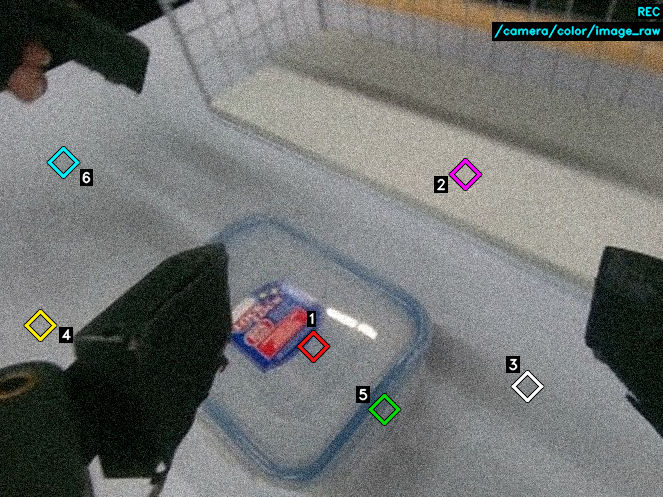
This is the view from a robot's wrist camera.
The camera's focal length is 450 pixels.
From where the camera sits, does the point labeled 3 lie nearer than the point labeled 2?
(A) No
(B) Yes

B

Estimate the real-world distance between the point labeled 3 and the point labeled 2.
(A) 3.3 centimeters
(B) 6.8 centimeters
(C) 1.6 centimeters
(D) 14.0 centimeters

D

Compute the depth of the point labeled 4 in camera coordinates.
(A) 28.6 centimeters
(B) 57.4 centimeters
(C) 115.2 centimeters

A

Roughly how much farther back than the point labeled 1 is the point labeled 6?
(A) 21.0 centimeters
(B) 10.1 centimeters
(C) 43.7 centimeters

A

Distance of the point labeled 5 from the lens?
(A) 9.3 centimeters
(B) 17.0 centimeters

B

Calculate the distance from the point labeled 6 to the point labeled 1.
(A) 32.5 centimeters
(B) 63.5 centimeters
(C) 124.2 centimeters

A

